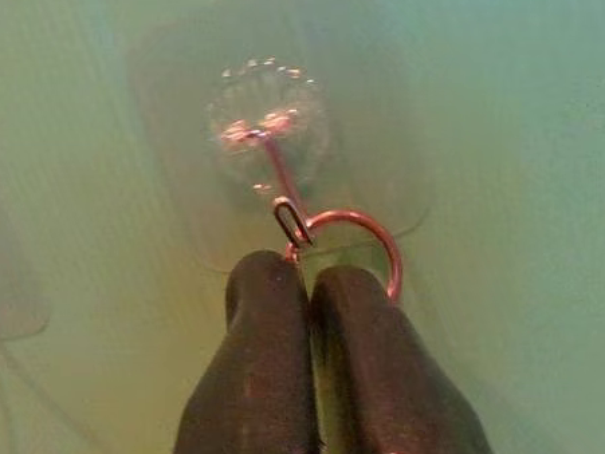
est. distance the point at x=113, y=346 to the hook seen at x=285, y=192: 6.7 cm
less depth (the point at x=113, y=346 vs the hook seen at x=285, y=192): The hook seen at x=285, y=192
dist the point at x=256, y=194 to the point at x=463, y=178: 4.2 cm
distance from camera to the point at x=463, y=178: 10.5 cm
